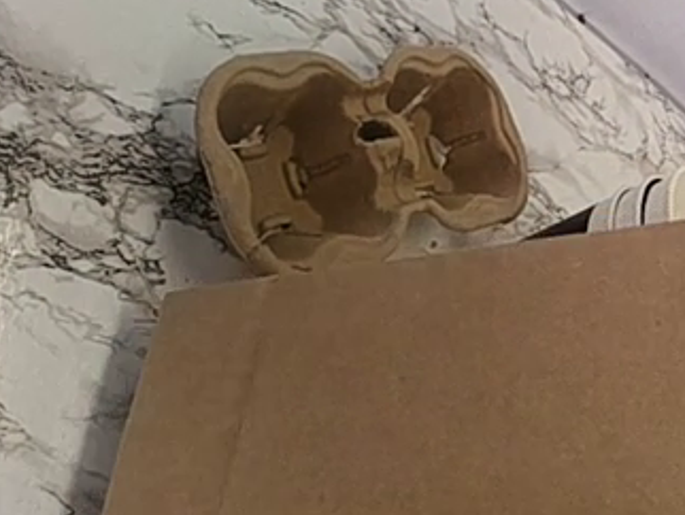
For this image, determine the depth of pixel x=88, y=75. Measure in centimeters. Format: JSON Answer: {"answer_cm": 29.8}
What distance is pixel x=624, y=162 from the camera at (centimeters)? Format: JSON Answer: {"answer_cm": 60.2}
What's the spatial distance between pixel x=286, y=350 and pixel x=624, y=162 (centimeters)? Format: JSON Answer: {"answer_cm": 47.5}
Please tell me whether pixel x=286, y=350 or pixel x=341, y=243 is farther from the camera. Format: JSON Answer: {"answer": "pixel x=341, y=243"}
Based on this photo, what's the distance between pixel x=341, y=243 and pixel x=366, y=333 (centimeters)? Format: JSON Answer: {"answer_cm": 10.9}
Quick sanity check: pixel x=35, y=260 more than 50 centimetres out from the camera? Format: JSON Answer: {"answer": false}
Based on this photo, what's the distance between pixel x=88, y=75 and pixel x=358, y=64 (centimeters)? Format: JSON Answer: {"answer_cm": 16.9}
